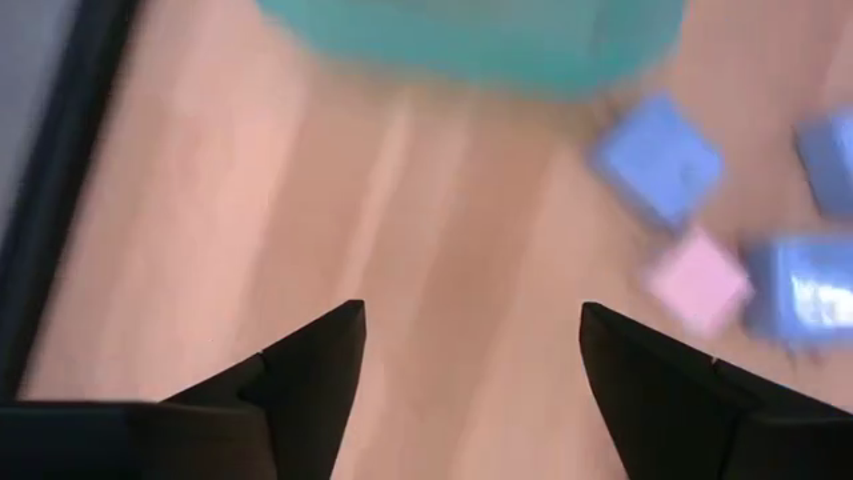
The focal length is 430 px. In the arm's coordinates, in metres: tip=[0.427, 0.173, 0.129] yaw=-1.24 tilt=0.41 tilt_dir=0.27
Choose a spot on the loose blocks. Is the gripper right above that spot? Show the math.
Loose blocks: pixel (661, 158)
Spot straight below the gripper: (443, 292)
Offset right in the picture ≈ 0.110 m
Offset up in the picture ≈ 0.069 m
Picture right, in the arm's axes = (cos(yaw), sin(yaw)) = (cos(-1.24), sin(-1.24)) = (0.325, -0.946)
Picture up, in the arm's axes = (-sin(yaw), cos(yaw)) = (0.946, 0.325)
Move = offset right * picture right + offset up * picture up = 0.110 * (0.325, -0.946) + 0.069 * (0.946, 0.325) = (0.101, -0.082) m
Target = tip + move = (0.427, 0.173) + (0.101, -0.082) = (0.528, 0.091) m
Distance to move = sqrt(0.101^2 + (-0.082)^2) = 0.130 m
Lined up (within 0.02 m)? 0.130 >= 0.02, so no
